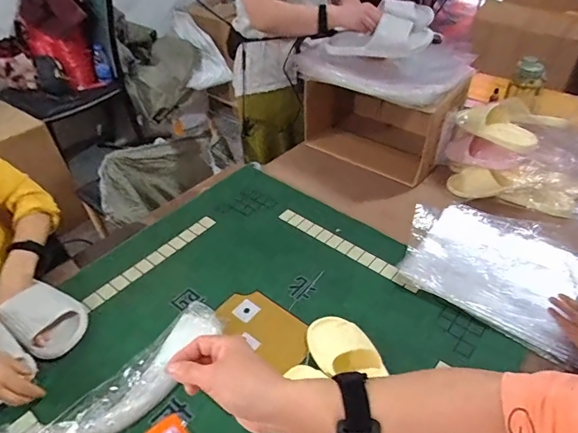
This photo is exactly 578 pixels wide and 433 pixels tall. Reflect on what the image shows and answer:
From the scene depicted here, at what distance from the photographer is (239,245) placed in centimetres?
107.4

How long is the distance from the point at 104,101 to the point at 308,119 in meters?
1.690

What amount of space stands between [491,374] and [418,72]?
0.989m

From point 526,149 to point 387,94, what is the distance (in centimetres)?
37.1

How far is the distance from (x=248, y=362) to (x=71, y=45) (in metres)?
2.376

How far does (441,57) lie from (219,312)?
2.839ft

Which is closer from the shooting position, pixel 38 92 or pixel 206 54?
pixel 38 92

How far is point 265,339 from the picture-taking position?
81.1 cm

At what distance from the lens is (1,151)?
75.64 inches

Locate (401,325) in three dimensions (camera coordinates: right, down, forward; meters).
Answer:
(0.232, 0.225, 0.813)

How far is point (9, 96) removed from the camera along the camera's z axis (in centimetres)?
232.9

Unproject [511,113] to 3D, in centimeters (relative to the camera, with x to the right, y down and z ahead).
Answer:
(57.9, -26.7, 100.2)

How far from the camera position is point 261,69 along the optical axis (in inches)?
52.21

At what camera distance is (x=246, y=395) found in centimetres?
34.9

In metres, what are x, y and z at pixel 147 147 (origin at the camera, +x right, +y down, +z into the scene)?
(-0.456, -0.224, 1.366)

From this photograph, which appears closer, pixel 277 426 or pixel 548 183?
pixel 277 426

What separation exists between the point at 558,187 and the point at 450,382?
36.26 inches

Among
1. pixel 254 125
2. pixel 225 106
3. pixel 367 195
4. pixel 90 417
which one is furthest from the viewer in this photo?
pixel 225 106

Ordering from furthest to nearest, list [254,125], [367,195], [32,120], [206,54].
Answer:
[206,54] > [32,120] > [254,125] > [367,195]

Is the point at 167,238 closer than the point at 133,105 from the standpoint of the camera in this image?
Yes

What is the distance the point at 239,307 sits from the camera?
85.1 centimetres

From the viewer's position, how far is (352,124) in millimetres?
1302

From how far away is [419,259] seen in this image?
0.895 metres
